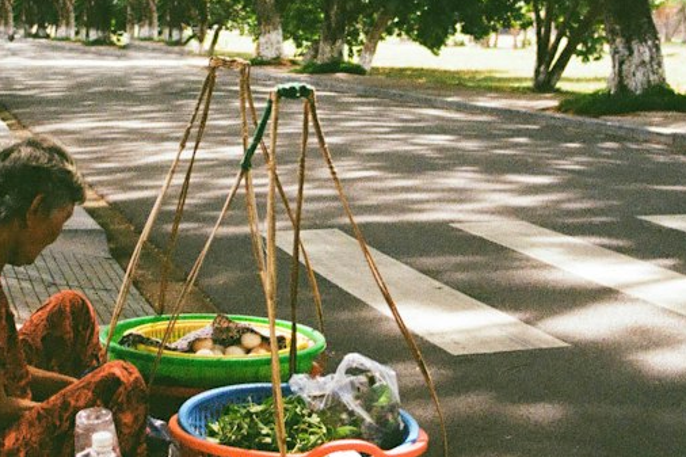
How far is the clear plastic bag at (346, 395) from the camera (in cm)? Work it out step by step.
Edge pixels: (287, 387), (404, 425)
Actual size ≈ 36.4 cm
Size in the image = √((404 - 287)² + (425 - 387)²) = 123 px
Focal length ≈ 1680 px
Distance from the camera = focal length · actual size / size in the image = 1680 · 36.4 / 123 = 497.2 cm
